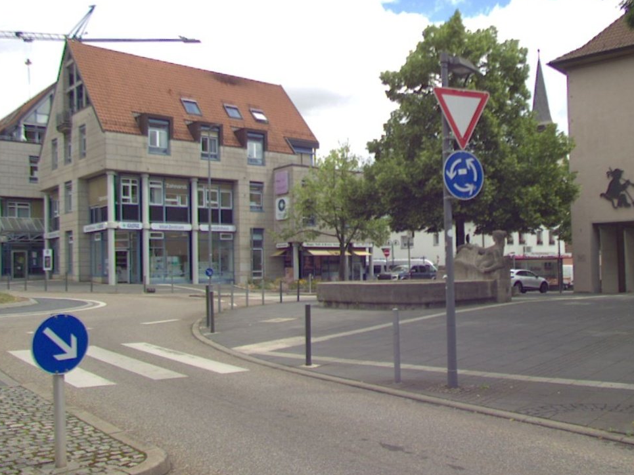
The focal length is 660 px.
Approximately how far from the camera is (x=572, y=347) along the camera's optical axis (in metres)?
10.7

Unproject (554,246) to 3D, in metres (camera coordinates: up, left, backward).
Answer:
(-0.76, -21.48, -57.87)

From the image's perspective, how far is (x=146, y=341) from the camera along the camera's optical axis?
14.5m

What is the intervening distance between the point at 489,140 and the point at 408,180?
12.1 feet

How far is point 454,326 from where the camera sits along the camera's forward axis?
1452 centimetres

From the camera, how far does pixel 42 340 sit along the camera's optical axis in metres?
14.5

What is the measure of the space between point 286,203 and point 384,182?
2211cm

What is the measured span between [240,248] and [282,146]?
9.13 metres

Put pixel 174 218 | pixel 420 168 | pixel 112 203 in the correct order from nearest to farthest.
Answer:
pixel 420 168
pixel 112 203
pixel 174 218

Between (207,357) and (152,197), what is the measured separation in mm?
34616

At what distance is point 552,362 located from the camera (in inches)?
371

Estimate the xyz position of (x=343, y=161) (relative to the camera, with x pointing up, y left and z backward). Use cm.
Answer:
(502, -188, -4426)

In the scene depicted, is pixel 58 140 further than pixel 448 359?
Yes

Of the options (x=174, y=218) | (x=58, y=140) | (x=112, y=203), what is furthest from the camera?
(x=58, y=140)

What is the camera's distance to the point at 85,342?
14342mm

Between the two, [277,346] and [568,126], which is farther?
[568,126]

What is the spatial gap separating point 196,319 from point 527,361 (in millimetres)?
13622

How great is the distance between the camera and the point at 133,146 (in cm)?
4269

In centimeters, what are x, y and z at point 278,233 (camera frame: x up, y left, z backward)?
(25, 282, -4877)

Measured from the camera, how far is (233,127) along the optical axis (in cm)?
4994

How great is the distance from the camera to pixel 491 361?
9860mm

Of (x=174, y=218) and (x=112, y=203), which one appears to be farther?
(x=174, y=218)

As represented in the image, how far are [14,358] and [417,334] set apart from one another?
7.54m
